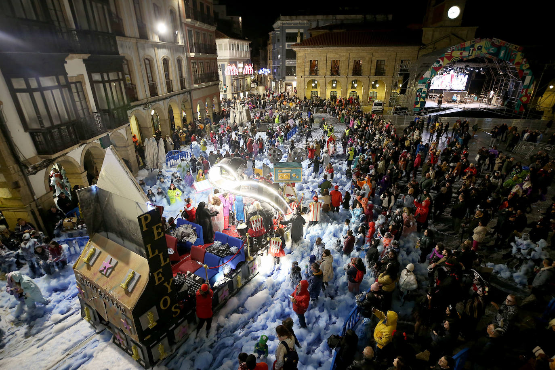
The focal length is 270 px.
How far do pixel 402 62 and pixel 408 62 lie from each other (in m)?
0.70

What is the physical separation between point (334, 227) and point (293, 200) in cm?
207

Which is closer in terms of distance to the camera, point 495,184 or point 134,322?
point 134,322

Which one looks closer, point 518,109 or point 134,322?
point 134,322

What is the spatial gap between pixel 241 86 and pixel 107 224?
49074 millimetres

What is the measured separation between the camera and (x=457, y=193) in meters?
11.9

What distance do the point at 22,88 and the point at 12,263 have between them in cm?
633

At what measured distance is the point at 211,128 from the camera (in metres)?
26.1

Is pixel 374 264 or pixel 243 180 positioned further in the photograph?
pixel 243 180

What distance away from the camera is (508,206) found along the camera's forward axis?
9234mm

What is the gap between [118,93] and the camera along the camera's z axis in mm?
16016

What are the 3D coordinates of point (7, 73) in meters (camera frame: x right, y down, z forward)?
(-9.45, -3.91, 9.51)

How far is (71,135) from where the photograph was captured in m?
11.9

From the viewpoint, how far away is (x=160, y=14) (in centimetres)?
2114

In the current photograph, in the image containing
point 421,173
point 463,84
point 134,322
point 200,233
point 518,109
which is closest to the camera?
point 134,322

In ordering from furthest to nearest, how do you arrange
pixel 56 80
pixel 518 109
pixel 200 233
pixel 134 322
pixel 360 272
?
pixel 518 109
pixel 56 80
pixel 200 233
pixel 360 272
pixel 134 322

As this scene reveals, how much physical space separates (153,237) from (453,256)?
7.15 metres

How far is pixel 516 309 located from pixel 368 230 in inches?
179

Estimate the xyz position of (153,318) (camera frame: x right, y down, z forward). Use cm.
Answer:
(-268, 287, 585)

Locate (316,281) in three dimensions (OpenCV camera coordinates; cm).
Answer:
(100, 250, 704)

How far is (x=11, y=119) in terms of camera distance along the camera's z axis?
973cm

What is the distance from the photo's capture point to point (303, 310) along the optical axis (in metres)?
6.56

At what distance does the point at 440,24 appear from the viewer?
113ft
